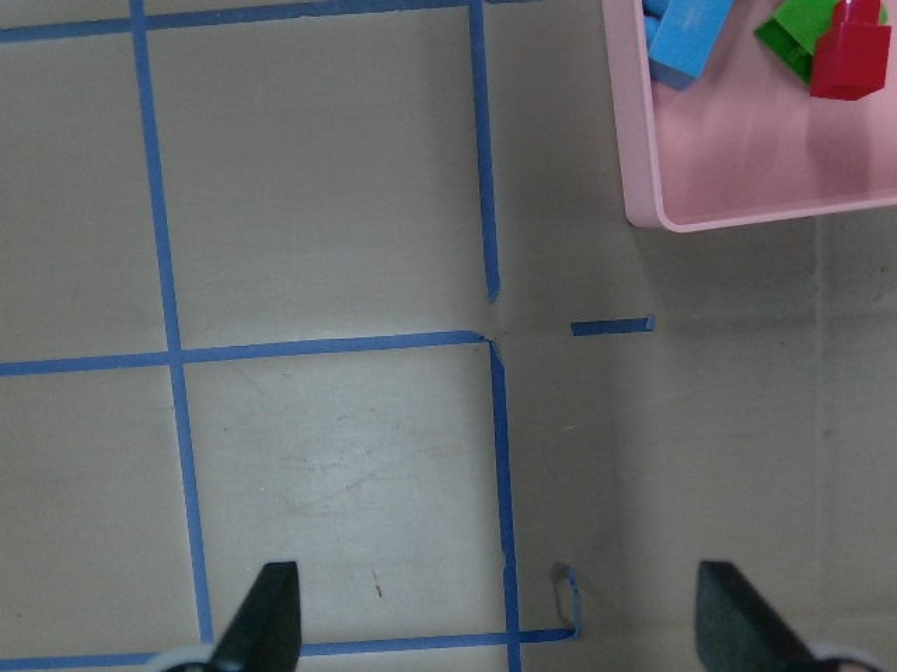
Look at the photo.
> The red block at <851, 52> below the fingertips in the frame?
no
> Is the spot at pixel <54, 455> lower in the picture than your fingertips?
no
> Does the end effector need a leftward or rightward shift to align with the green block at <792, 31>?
right
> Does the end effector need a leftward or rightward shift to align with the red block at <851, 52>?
right
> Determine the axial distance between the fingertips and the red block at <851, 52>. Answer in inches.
10.3 inches
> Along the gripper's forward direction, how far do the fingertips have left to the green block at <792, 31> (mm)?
290 millimetres
